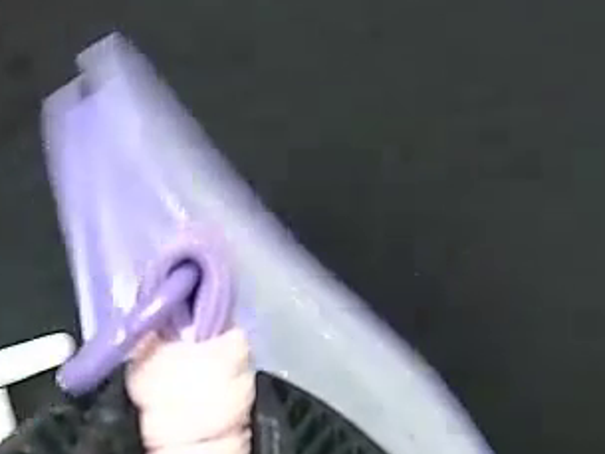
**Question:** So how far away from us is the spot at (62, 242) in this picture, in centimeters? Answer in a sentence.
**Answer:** The spot at (62, 242) is at a depth of 33 centimeters.

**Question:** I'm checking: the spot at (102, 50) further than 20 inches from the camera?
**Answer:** no

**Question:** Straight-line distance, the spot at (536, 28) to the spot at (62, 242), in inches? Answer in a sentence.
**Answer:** The spot at (536, 28) and the spot at (62, 242) are 8 inches apart.

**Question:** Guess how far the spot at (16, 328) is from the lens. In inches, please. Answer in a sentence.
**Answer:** Seen from the camera, the spot at (16, 328) lies at a depth of 13 inches.

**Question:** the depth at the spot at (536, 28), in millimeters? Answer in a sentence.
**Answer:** Looking through the camera, the spot at (536, 28) is about 389 millimeters away.

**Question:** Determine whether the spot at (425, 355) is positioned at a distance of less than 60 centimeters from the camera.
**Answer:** yes

